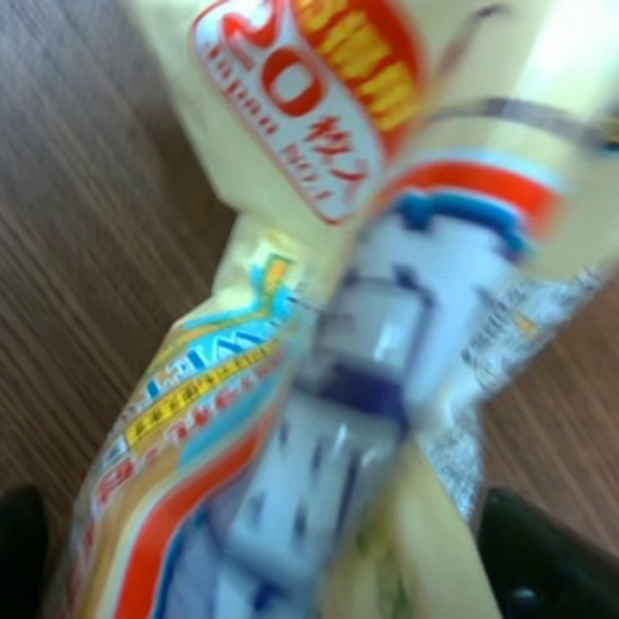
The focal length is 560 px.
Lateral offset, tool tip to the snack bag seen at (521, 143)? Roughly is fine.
3cm to the right.
